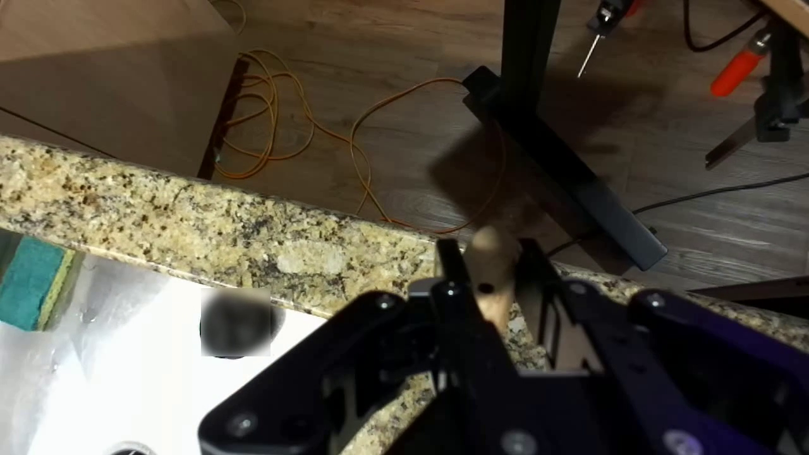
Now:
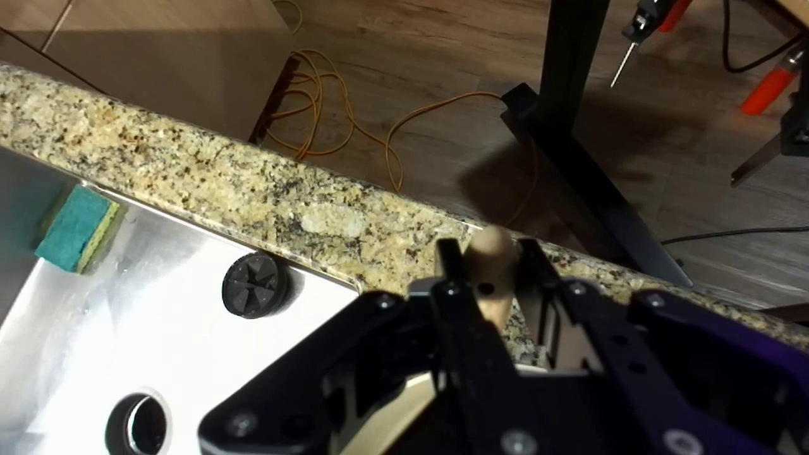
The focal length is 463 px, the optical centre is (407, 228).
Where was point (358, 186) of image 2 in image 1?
[332, 218]
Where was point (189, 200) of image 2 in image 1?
[152, 251]
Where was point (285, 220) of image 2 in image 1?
[259, 263]
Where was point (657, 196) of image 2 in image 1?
[624, 166]
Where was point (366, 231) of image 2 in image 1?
[348, 266]
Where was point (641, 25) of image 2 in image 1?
[605, 17]
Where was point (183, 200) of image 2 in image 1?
[145, 251]
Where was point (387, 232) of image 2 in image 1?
[370, 265]
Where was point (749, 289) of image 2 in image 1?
[720, 248]
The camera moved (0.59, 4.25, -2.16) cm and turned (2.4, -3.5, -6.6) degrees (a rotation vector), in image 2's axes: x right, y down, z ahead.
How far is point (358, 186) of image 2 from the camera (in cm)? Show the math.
Match in image 1: (332, 218)
Lens distortion: small
Corrected for the turn = (332, 218) rotated by (-2.4, 3.5, 6.6) degrees = (361, 230)
Shift in y = 230 − 186 = 44 px
Pixels from centre = 230 − 228 = 2 px
Depth = (focal length × move down − pixels from centre × move ahead) ÷ shift = (463 × 4.25 − 2 × (-2.16)) ÷ 44 = (1967.75 − (-4.32)) ÷ 44 = 1972.07 ÷ 44 = 44.8 cm
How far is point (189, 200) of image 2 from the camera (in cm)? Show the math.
Match in image 1: (152, 251)
Lens distortion: small
Corrected for the turn = (152, 251) rotated by (-2.4, 3.5, 6.6) degrees = (185, 242)
Shift in y = 242 − 200 = 42 px
Pixels from centre = 242 − 228 = 14 px
Depth = (focal length × move down − pixels from centre × move ahead) ÷ shift = (463 × 4.25 − 14 × (-2.16)) ÷ 42 = (1967.75 − (-30.24)) ÷ 42 = 1997.99 ÷ 42 = 47.6 cm
